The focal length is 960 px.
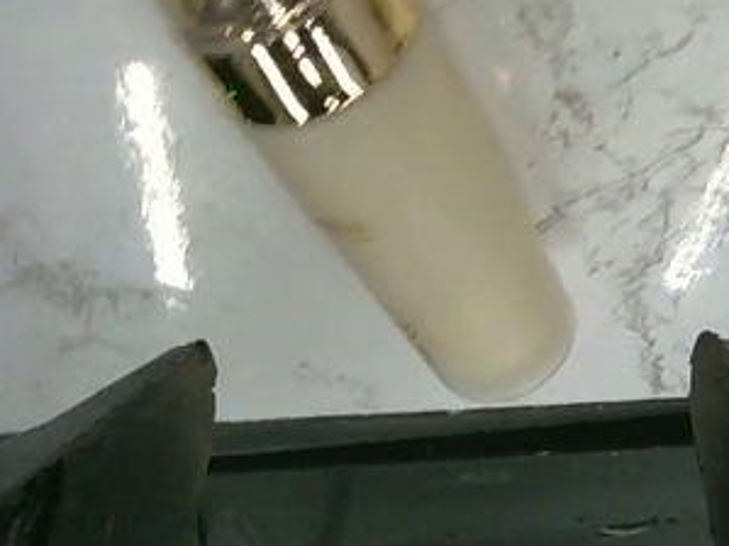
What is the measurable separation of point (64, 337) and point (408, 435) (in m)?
0.13

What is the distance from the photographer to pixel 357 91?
0.17 m

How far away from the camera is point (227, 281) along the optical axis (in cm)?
27.1

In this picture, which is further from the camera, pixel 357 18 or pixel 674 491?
pixel 674 491

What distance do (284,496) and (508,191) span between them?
0.648 ft

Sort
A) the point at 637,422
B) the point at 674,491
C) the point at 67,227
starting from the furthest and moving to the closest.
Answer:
1. the point at 674,491
2. the point at 637,422
3. the point at 67,227

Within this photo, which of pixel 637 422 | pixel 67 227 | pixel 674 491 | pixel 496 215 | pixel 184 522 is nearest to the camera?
pixel 184 522

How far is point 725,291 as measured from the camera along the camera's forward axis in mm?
293

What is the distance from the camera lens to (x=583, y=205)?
0.26 meters

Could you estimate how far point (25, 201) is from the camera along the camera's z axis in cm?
24.1

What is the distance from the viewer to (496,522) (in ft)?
1.33

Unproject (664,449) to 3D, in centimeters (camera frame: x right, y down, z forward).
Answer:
(11.9, 7.0, 37.3)

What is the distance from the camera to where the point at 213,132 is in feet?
0.74

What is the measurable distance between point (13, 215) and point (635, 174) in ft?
0.52

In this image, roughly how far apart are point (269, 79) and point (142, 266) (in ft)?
0.37

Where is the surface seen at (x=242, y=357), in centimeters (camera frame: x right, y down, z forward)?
(-3.7, 2.6, 30.1)

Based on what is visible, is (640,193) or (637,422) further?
(637,422)

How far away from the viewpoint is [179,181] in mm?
239

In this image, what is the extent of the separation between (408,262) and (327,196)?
0.03 metres

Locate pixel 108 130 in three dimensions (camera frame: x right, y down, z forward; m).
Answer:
(-0.058, -0.033, 0.224)

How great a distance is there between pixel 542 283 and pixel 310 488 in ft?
0.56

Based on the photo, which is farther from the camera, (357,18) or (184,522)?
(357,18)

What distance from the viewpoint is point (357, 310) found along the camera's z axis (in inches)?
11.29
